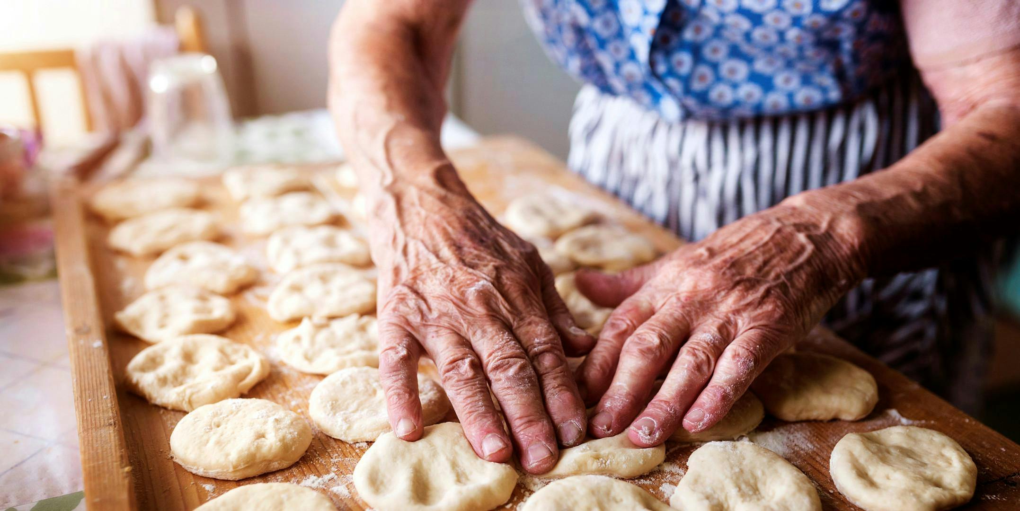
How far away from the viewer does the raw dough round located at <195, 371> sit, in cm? 51.3cm
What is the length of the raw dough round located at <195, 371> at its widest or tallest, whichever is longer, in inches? 3.0in
